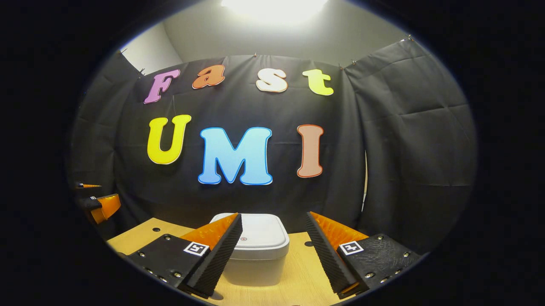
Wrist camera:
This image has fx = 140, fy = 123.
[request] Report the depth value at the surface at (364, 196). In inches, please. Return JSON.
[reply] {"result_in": 24.3}
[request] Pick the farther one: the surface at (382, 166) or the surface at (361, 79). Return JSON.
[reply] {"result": "surface at (361, 79)"}
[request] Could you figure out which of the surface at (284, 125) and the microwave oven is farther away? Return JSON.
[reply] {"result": null}
